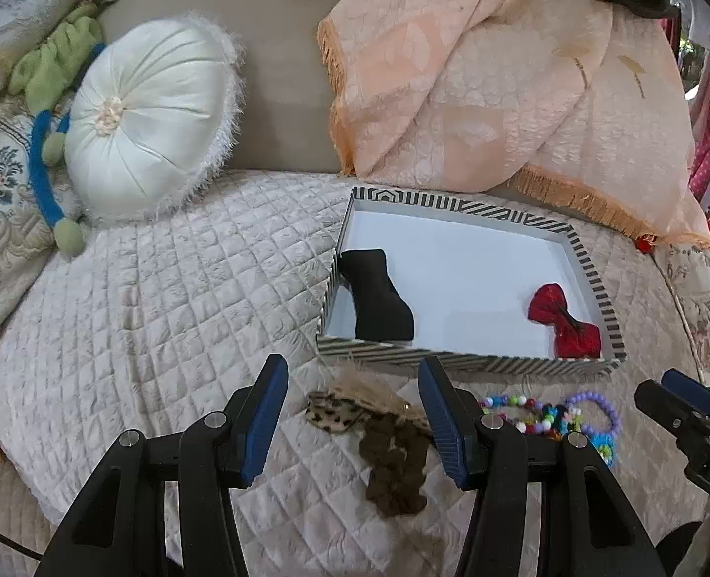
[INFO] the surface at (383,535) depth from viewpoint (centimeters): 16.6
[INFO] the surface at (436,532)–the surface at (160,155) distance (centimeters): 53.3
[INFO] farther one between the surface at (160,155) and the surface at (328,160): surface at (328,160)
